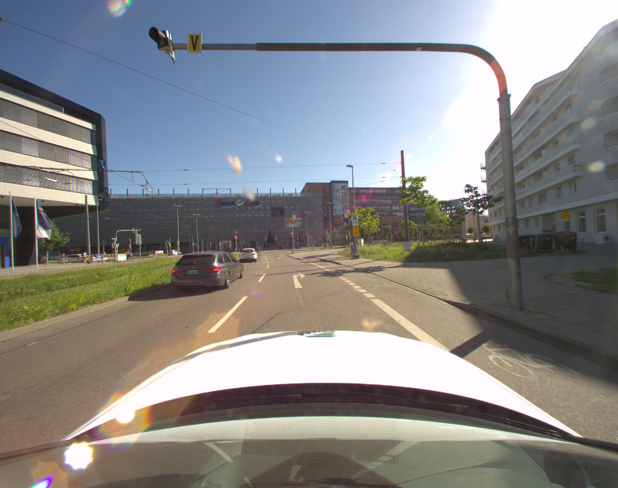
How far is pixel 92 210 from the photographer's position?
111 ft

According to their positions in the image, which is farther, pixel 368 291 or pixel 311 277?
pixel 311 277

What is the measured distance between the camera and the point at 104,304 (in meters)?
6.08

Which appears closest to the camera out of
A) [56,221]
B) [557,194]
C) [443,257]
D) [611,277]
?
[611,277]

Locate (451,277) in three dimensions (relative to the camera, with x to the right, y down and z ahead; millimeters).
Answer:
(5066, 1255, 8452)

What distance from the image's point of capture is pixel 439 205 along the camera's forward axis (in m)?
16.6

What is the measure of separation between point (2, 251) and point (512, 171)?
49052 mm

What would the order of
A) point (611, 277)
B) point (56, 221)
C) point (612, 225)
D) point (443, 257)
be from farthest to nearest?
point (56, 221), point (612, 225), point (443, 257), point (611, 277)

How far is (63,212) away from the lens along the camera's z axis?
109 feet

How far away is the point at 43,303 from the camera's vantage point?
18.3ft

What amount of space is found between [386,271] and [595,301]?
7.09 meters

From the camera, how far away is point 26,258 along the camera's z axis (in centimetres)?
3241

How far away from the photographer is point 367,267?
14.1 metres

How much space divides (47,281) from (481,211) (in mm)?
28453

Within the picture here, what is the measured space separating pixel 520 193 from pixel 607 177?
57.7 feet

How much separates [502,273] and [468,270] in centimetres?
136

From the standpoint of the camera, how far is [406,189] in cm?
1732

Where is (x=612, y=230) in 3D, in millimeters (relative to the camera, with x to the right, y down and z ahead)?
(26838, -1094, 20738)

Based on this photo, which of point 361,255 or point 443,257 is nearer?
point 443,257

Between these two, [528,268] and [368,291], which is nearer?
[368,291]

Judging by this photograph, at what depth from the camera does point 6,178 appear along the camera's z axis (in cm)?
2646

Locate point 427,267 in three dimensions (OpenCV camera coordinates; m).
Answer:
(5.68, 1.22, 11.55)

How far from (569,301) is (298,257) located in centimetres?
2531
